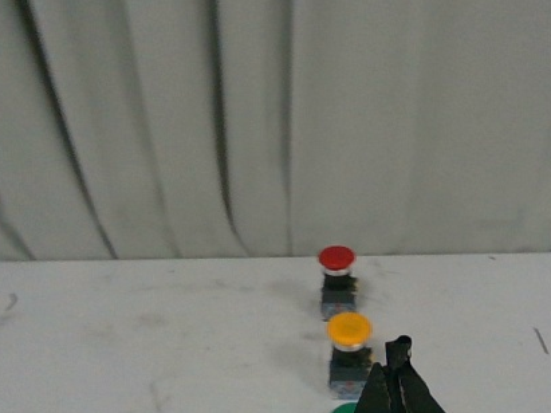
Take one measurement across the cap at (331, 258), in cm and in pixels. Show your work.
Physical size ≈ 3.5 cm
Endpoints: (319, 258), (354, 258)
Apparent size = 354 - 319 = 35 px
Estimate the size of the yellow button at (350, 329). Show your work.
Physical size ≈ 3.6 cm
Endpoints: (327, 329), (370, 329)
Apparent size = 370 - 327 = 43 px
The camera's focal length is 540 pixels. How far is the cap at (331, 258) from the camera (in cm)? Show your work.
Distance from the camera = focal length * physical size / apparent size = 540 * 3.5 / 35 = 54.0 cm
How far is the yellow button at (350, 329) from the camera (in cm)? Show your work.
Distance from the camera = focal length * physical size / apparent size = 540 * 3.6 / 43 = 45.2 cm
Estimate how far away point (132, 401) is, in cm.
48.7
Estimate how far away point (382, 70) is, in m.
0.522
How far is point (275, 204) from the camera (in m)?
0.623
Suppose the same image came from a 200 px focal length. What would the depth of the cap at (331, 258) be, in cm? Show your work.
Distance from the camera = focal length * physical size / apparent size = 200 * 3.5 / 35 = 20.0 cm
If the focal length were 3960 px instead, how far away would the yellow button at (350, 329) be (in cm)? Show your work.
Distance from the camera = focal length * physical size / apparent size = 3960 * 3.6 / 43 = 331.5 cm
